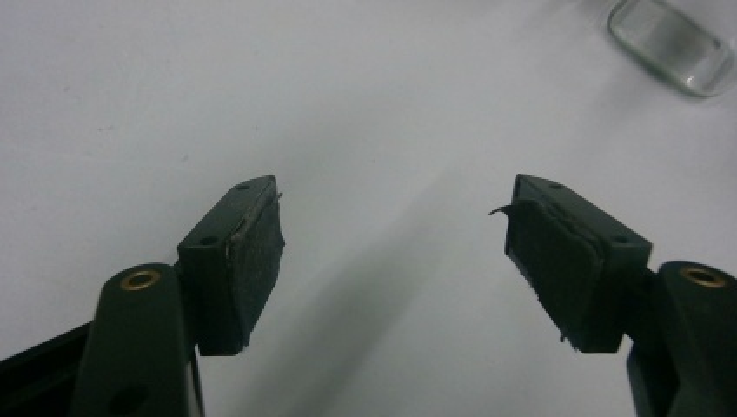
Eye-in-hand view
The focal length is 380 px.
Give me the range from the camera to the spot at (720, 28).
Around 23.4 centimeters.
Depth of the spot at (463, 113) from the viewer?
Around 17.6 centimeters.
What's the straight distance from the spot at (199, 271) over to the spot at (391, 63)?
Around 14.4 centimeters.
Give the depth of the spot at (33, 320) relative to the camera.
Around 11.6 centimeters.
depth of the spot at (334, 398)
Around 12.0 centimeters.
